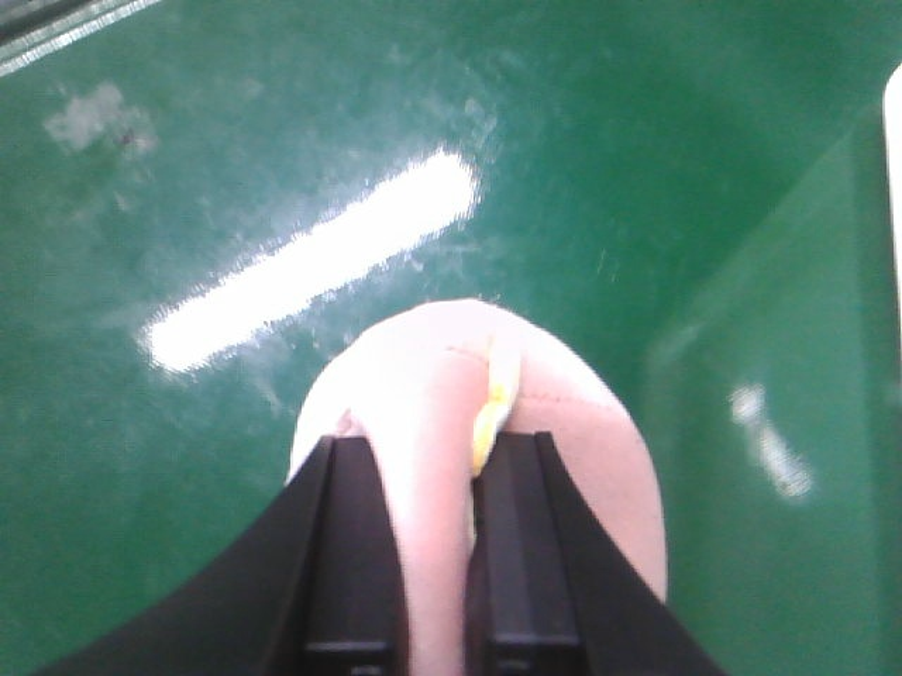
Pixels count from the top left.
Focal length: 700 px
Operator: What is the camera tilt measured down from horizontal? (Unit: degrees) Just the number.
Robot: 70
